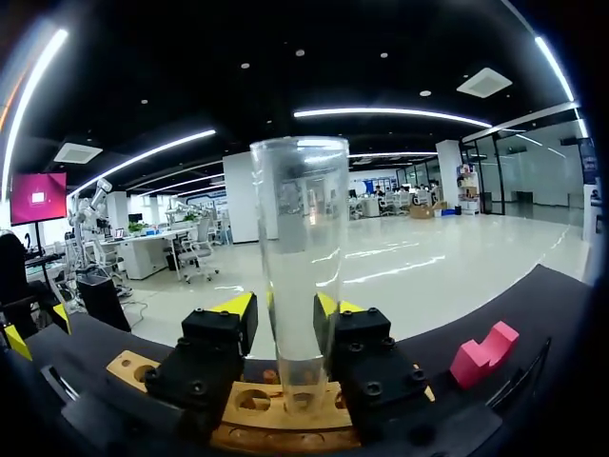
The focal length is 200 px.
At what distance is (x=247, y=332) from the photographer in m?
0.08

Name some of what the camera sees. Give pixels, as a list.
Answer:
- clear glass test tube (300,218)

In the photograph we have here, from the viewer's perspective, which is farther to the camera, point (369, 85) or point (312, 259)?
point (369, 85)

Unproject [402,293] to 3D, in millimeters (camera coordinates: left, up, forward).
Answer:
(-1133, -738, 1738)

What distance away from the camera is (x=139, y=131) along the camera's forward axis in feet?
8.49

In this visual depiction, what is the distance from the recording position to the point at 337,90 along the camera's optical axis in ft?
9.10

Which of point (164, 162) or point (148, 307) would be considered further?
point (164, 162)

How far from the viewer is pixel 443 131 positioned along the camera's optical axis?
4.10 metres

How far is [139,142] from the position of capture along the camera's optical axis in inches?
114.61

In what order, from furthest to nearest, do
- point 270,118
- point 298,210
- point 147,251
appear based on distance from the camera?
point 270,118 → point 147,251 → point 298,210

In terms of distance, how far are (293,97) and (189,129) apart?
2.00 m

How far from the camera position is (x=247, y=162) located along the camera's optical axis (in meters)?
4.82

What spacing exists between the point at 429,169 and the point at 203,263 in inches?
262.64

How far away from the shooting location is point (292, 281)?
8.0 centimetres

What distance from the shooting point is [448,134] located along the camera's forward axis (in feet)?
13.89

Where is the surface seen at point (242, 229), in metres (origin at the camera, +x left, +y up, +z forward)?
(1.263, -0.212, 5.003)

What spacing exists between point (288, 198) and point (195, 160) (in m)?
5.65

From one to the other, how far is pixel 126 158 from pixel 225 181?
268.3 centimetres
